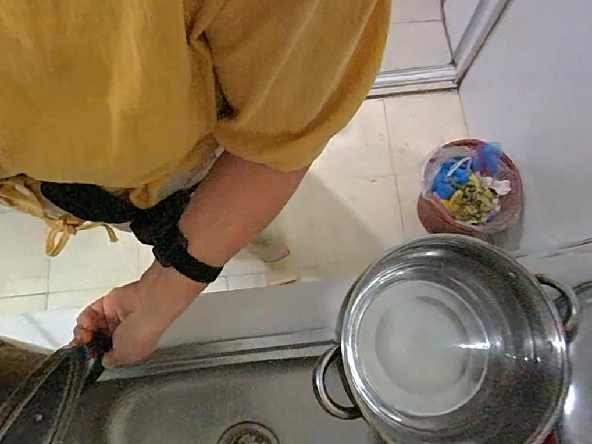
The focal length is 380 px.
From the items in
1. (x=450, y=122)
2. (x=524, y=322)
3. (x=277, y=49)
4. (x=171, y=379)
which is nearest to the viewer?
(x=277, y=49)

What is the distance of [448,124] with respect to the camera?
1.41 meters

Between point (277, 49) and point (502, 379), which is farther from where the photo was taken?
point (502, 379)

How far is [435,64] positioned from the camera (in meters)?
1.54

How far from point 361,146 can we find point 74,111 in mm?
1258

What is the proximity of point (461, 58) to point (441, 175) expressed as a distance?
1.801 ft

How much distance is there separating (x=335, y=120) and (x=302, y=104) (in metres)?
0.04

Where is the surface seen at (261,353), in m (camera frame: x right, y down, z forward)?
(-0.047, 0.182, 0.523)

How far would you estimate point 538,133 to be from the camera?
1074 mm

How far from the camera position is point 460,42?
54.45 inches

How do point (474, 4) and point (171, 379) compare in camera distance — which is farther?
point (474, 4)

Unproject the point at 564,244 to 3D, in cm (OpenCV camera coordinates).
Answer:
(74.1, 6.2, 102.0)

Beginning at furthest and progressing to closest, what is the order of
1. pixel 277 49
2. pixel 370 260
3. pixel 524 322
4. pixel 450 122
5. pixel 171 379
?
1. pixel 450 122
2. pixel 370 260
3. pixel 171 379
4. pixel 524 322
5. pixel 277 49

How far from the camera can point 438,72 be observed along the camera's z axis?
151.8cm

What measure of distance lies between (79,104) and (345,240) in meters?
1.13

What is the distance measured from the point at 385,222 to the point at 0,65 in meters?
1.26

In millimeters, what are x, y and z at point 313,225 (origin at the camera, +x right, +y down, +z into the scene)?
(65, 12, 1346)

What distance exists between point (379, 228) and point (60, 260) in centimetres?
109.2

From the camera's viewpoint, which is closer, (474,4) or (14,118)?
(14,118)

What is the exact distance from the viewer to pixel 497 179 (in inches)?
44.15

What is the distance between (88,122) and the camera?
0.21 m

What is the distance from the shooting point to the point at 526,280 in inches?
16.53

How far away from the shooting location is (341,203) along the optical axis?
1360mm
